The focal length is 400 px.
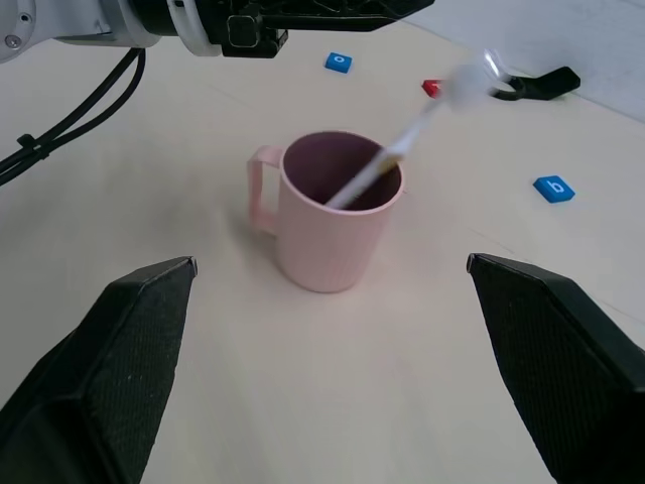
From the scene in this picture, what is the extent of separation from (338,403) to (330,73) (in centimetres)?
42.5

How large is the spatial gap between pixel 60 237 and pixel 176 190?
0.321 feet

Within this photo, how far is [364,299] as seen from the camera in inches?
11.95

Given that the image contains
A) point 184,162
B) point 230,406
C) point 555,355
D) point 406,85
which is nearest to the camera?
point 555,355

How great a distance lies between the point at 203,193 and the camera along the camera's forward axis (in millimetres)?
356

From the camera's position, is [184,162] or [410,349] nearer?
[410,349]

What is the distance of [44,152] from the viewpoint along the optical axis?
28.3cm

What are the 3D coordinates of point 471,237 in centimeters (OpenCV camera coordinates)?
(13.8, -0.3, 35.9)

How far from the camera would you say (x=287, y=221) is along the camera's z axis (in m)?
0.262

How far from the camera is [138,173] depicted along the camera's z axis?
362 mm

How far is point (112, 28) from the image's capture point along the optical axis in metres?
0.196

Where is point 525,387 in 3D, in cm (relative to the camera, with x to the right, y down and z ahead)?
(4.0, 2.8, 7.7)

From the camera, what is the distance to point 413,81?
0.541 metres

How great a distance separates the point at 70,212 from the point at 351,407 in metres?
0.269

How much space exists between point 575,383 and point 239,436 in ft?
0.691

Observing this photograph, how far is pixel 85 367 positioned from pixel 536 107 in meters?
0.608

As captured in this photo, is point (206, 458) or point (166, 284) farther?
point (206, 458)

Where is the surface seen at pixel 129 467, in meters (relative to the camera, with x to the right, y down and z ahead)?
(-0.031, 0.037, 0.065)

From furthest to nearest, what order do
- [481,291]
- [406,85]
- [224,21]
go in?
1. [406,85]
2. [224,21]
3. [481,291]

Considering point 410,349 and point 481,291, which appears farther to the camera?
point 410,349

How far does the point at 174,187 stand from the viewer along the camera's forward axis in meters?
0.357

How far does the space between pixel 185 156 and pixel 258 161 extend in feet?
0.463

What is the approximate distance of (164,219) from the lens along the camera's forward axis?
332 mm
